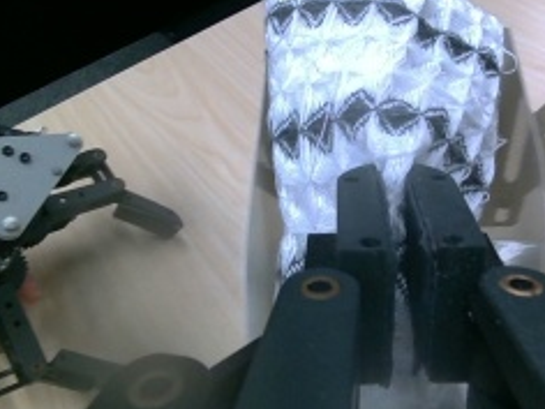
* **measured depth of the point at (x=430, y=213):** 8 cm
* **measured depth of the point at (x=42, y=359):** 27 cm
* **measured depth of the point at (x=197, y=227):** 35 cm
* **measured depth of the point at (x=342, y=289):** 7 cm
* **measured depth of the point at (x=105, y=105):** 45 cm
